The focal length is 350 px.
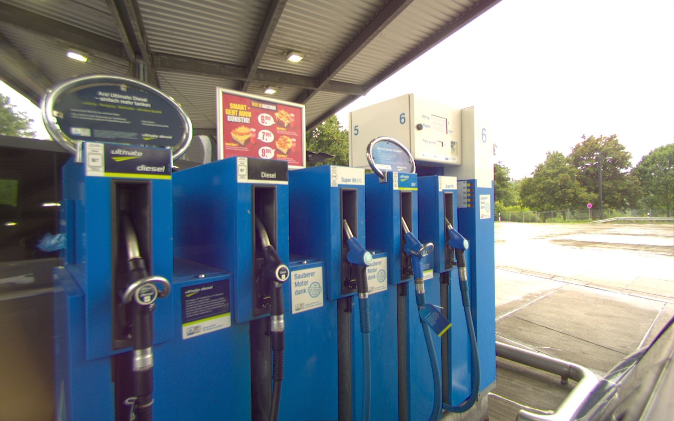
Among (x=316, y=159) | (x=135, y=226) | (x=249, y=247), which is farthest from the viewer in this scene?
(x=249, y=247)

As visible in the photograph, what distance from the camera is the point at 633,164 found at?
48.4 meters

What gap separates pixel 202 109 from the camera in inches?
42.1

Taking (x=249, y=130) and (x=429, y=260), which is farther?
(x=429, y=260)

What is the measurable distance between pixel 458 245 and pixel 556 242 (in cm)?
524

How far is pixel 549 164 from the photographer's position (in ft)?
170

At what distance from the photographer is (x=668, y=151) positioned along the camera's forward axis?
158 ft

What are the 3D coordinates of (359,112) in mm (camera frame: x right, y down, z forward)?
(171, -561, 2155)

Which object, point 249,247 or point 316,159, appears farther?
point 249,247

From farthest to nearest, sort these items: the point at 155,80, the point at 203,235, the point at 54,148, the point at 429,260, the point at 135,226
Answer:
1. the point at 429,260
2. the point at 203,235
3. the point at 54,148
4. the point at 135,226
5. the point at 155,80

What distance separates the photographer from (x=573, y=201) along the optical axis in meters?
49.4

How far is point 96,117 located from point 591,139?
61910mm

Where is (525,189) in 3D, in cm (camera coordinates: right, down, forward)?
(3057, -262, 5511)

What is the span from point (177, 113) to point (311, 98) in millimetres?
592

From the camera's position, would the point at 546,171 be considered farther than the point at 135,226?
Yes

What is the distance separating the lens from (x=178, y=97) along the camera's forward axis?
1.07 meters

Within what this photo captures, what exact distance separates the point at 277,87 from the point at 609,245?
1767 centimetres

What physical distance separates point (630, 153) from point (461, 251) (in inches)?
2025

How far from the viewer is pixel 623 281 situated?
7.09m

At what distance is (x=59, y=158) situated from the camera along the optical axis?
1.90 m

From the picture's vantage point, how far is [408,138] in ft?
6.50

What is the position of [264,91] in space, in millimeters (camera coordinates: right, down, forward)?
(-260, -427, 1343)

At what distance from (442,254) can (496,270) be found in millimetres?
2815
